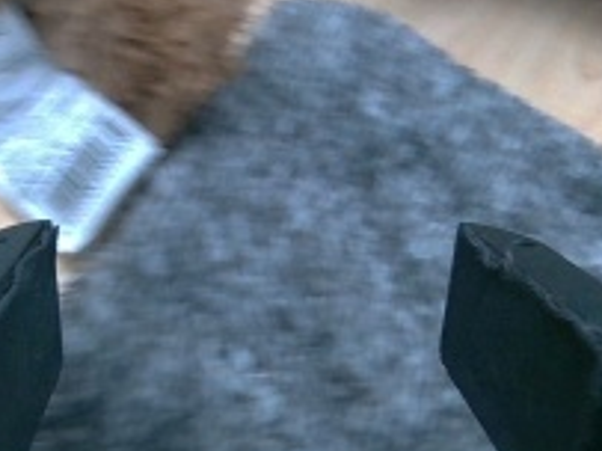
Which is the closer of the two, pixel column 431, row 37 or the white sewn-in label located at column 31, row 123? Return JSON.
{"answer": "white sewn-in label located at column 31, row 123"}
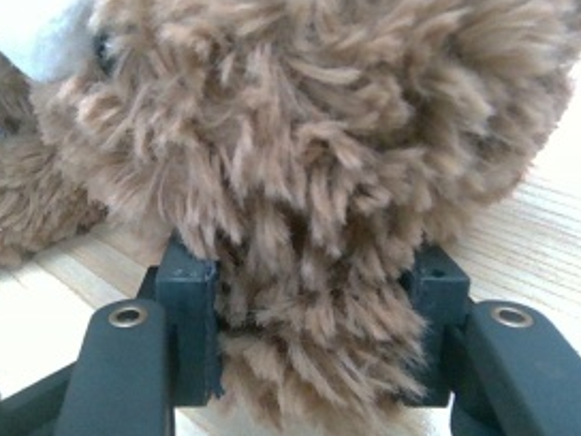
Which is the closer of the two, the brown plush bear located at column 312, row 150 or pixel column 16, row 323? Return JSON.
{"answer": "brown plush bear located at column 312, row 150"}
